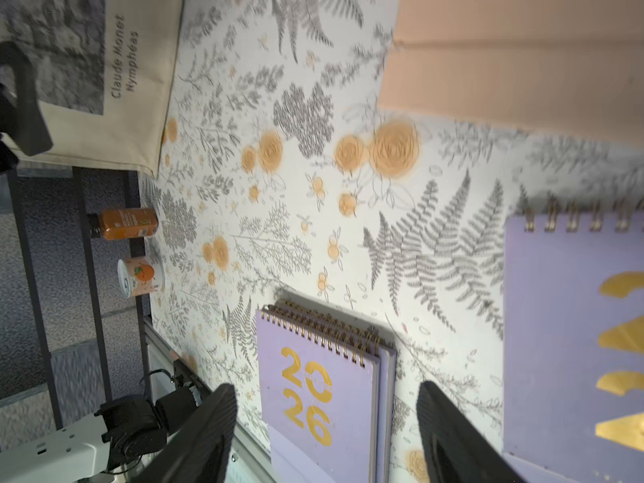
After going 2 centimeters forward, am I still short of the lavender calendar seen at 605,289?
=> yes
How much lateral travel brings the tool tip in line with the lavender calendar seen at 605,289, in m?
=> 0.133 meters right
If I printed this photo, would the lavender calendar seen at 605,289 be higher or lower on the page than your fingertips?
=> higher
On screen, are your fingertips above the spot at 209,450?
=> yes
